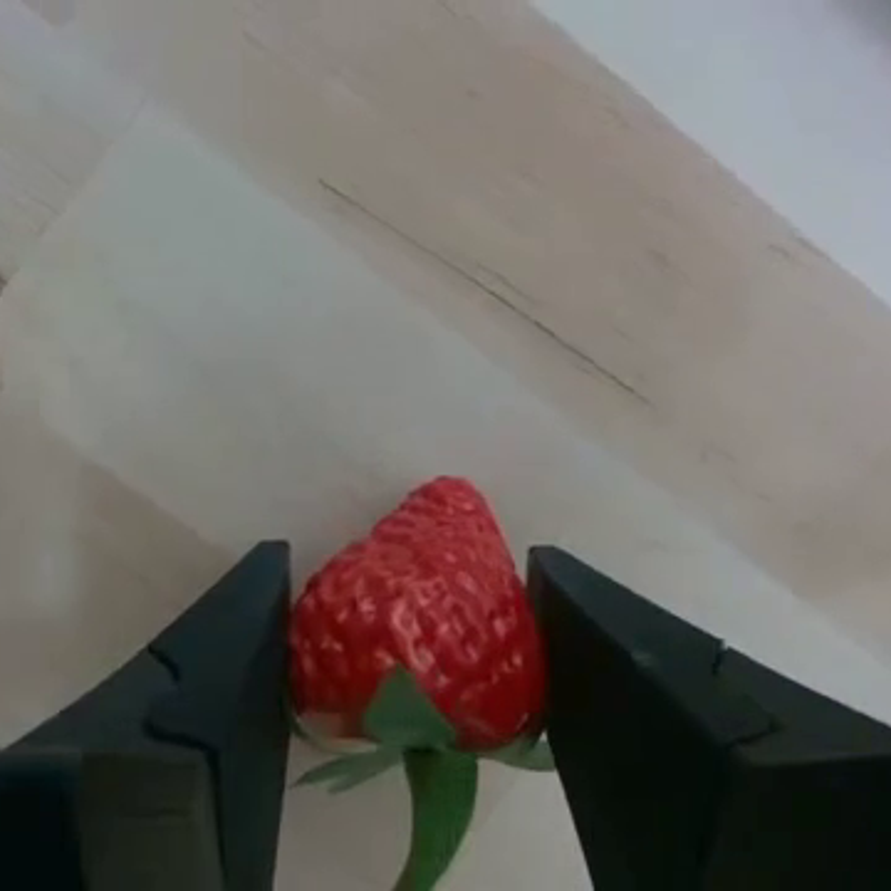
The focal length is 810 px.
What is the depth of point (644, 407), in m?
0.121
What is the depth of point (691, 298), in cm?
12.1
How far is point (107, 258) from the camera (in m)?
0.108
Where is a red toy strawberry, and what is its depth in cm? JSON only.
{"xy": [414, 629], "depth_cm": 8.8}
